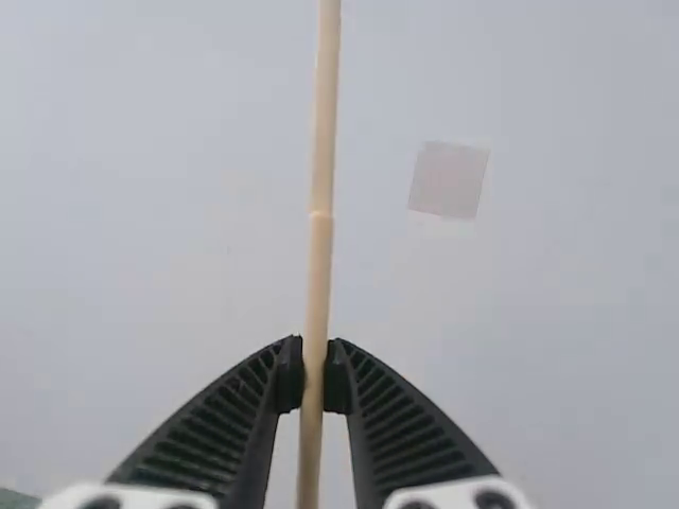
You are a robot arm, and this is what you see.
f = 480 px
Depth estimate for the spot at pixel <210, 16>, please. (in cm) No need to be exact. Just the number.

40

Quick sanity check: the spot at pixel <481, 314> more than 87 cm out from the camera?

No.

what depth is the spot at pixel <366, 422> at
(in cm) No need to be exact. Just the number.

10

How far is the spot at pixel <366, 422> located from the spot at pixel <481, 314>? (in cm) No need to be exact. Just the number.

32

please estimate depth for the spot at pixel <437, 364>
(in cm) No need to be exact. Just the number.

41

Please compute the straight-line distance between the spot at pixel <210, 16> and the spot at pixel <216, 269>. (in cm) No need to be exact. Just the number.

22

